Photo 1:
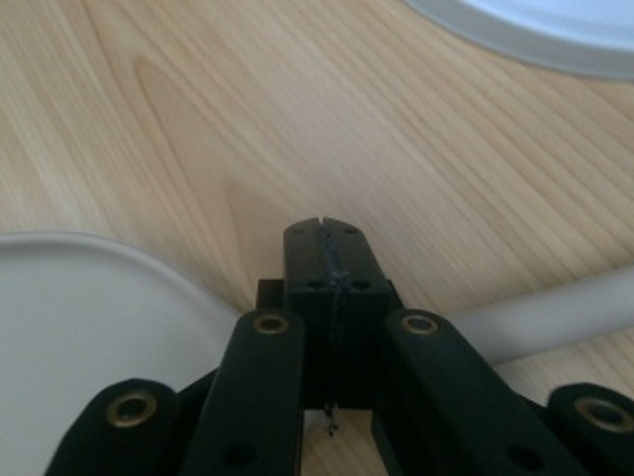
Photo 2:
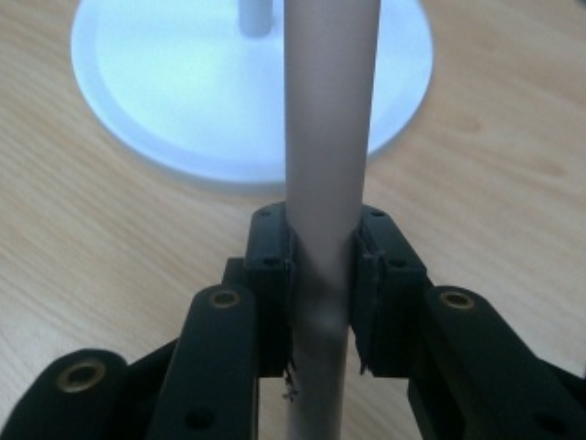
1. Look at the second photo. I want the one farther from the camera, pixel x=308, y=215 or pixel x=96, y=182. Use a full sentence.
Looking at pixel x=308, y=215 and pixel x=96, y=182, the one further back is pixel x=96, y=182.
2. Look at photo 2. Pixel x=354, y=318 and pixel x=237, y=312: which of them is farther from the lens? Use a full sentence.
Of pixel x=354, y=318 and pixel x=237, y=312, the more remote from the camera is pixel x=354, y=318.
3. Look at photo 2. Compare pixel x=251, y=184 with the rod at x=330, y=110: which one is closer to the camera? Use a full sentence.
Between pixel x=251, y=184 and the rod at x=330, y=110, the one that comes first in depth is the rod at x=330, y=110.
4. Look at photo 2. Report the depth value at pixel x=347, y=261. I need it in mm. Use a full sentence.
From the lens, pixel x=347, y=261 is about 89 mm away.
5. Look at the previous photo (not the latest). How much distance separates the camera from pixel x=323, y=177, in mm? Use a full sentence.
The camera is separated from pixel x=323, y=177 by 132 mm.
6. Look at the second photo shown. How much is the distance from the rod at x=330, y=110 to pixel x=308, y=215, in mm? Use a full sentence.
From the rod at x=330, y=110 to pixel x=308, y=215 it is 22 mm.
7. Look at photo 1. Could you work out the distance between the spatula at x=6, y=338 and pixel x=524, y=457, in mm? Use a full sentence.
In the real scene, the spatula at x=6, y=338 and pixel x=524, y=457 are separated by 120 mm, point to point.
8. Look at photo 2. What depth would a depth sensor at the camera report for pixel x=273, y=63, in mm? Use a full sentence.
The z-distance from the camera to pixel x=273, y=63 is 225 mm.
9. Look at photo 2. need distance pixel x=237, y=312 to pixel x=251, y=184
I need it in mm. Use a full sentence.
Pixel x=237, y=312 and pixel x=251, y=184 are 131 mm apart.
